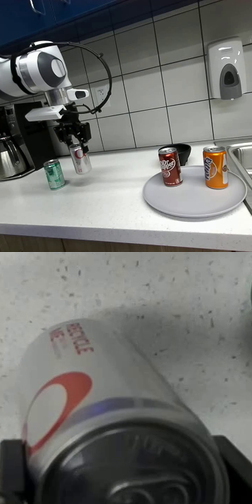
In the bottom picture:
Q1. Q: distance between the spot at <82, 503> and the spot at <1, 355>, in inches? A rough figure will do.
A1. 6 in.

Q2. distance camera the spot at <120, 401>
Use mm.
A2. 149 mm.

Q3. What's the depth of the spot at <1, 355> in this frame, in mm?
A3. 280 mm.

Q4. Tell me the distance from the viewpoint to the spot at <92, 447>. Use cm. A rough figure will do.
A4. 14 cm.

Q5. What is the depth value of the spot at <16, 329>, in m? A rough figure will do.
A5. 0.28 m.

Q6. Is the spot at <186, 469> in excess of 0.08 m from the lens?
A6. Yes.

